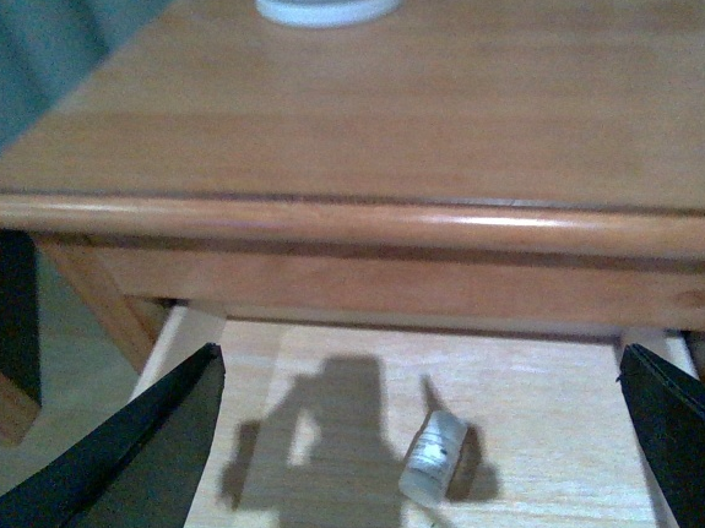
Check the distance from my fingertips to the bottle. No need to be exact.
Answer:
0.24 metres
